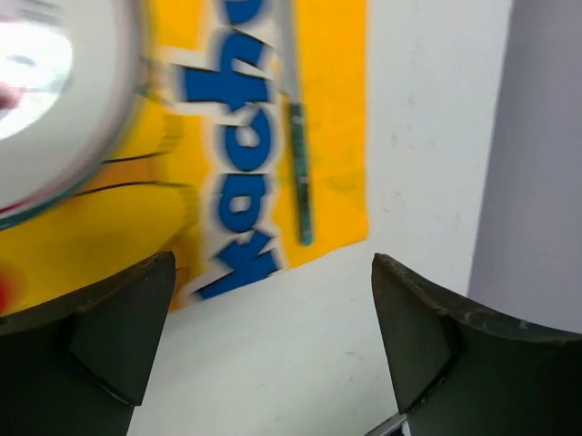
Comparing how far the point at x=554, y=194 and the point at x=199, y=372 are from the camera, the nearer is the point at x=199, y=372.
The extra depth of the point at x=306, y=282 over the point at x=154, y=99 is 11.3 cm.
Comparing how far the point at x=43, y=353 and the point at x=315, y=124 are from the camera, the nearer is the point at x=43, y=353.
The point at x=199, y=372 lies at a distance from the point at x=154, y=99 of about 20.5 cm.
The distance between the lens and the point at x=484, y=75 is 39.2 cm.
